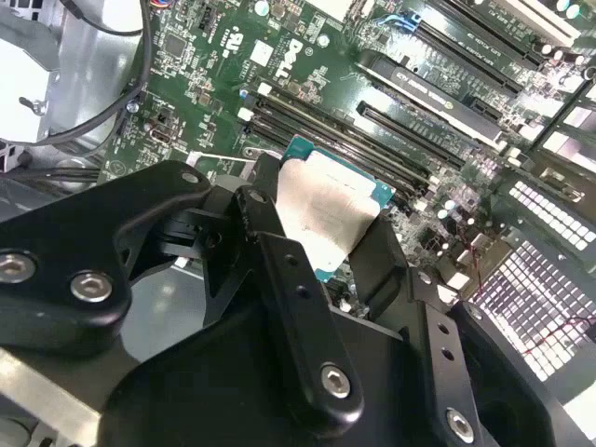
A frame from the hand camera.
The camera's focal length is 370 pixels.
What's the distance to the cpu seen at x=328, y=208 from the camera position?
Around 14.3 cm.
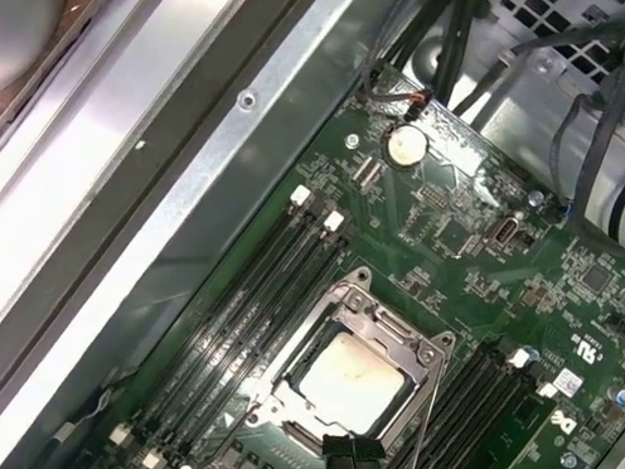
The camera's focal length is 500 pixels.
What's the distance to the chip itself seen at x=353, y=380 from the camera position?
Around 25.3 cm.
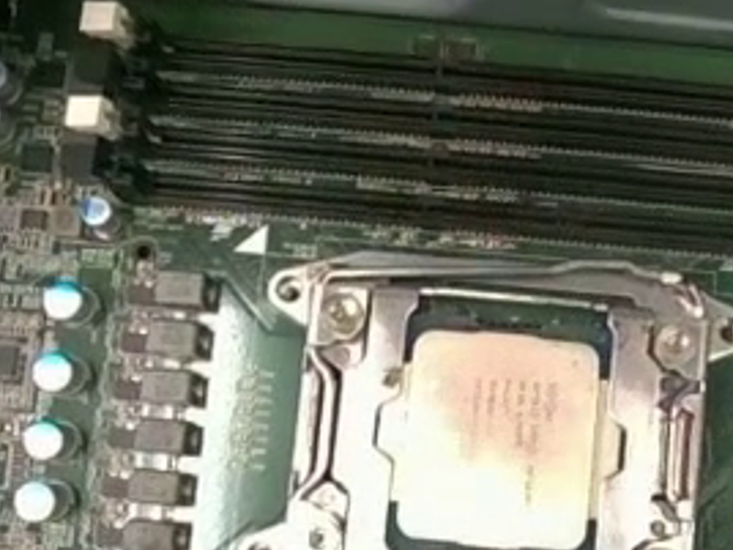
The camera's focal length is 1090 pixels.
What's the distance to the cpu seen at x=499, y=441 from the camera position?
Around 21.9 cm.
